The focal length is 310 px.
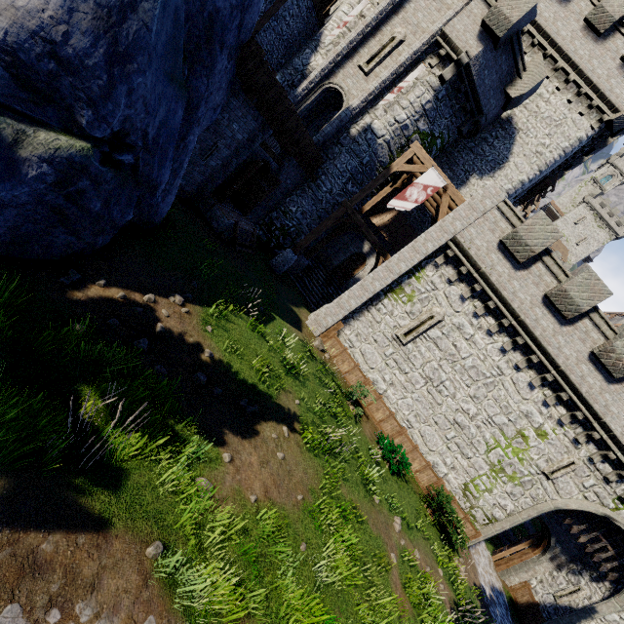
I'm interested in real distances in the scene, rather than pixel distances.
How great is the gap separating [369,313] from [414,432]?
646 cm

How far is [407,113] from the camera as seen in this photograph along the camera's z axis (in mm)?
17031

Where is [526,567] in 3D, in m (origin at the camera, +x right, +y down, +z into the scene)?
(11.65, 13.87, 16.91)

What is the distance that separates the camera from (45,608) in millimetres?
2988

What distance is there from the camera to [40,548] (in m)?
3.25

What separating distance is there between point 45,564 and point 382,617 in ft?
25.4

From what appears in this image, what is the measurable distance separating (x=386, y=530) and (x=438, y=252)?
11.7m

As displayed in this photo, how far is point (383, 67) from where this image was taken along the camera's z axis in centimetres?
1705

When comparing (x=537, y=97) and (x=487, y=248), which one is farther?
(x=537, y=97)

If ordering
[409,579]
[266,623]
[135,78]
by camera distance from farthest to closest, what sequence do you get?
[409,579] > [135,78] > [266,623]

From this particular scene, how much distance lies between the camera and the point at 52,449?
394 cm

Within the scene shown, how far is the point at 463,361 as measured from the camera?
15039 millimetres

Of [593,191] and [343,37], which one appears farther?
[593,191]

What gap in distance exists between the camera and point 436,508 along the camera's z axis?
14375 mm

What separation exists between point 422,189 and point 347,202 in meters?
3.76

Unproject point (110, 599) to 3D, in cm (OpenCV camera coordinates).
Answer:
(-225, 320, 348)

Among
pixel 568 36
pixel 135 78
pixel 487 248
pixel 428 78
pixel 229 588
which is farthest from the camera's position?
pixel 568 36

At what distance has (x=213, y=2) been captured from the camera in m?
7.25

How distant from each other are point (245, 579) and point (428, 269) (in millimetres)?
13716

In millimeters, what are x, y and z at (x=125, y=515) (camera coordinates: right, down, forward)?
(-2541, 2767, 4246)

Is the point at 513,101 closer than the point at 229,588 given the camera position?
No

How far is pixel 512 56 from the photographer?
15969mm

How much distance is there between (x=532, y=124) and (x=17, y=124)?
2423cm
